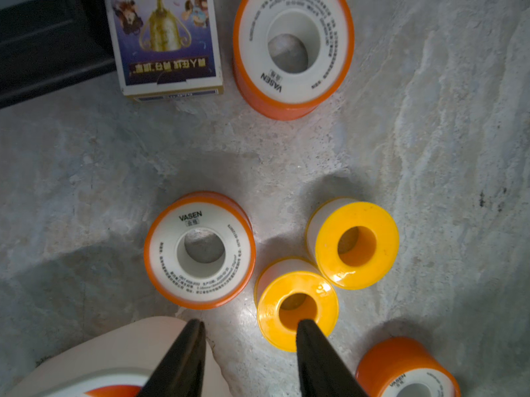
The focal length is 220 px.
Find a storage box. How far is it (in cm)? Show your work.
Position in the image: (163, 32)
Edges: (114, 51), (217, 41)
Size in pixels = √((217 − 114)² + (51 − 41)²) = 103 px
Physical size ≈ 6.0 cm
Depth = focal length × physical size ÷ size in pixels = 220 × 6.0 ÷ 103 = 12.8 cm
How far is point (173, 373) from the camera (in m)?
0.064
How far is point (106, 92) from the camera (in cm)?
15.2
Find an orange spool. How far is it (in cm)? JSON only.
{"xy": [397, 371], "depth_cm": 16.7}
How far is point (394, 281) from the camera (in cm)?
18.1
